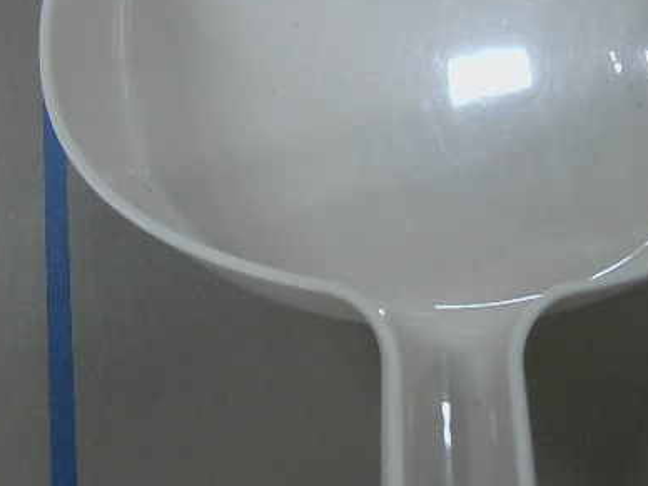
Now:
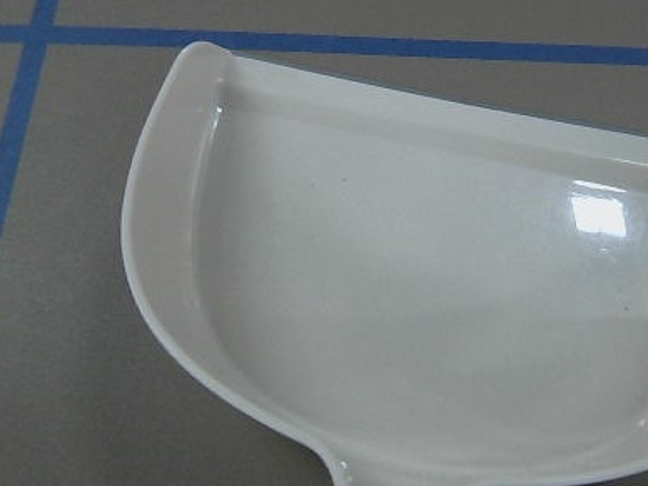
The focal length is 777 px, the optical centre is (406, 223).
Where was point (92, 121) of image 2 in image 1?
out of view
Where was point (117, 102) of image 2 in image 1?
out of view
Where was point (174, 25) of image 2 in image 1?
out of view
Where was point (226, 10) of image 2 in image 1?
out of view
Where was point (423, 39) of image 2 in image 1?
out of view
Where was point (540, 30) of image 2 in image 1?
out of view
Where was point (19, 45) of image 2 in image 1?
out of view
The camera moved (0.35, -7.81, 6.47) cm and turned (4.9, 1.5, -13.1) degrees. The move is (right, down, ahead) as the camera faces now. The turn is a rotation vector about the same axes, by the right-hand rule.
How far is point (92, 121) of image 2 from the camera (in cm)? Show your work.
Match in image 1: out of view, so can't triangulate
Depth by eye ≈ 32.1 cm
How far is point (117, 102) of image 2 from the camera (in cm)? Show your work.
Match in image 1: out of view, so can't triangulate
Depth by eye ≈ 32.6 cm
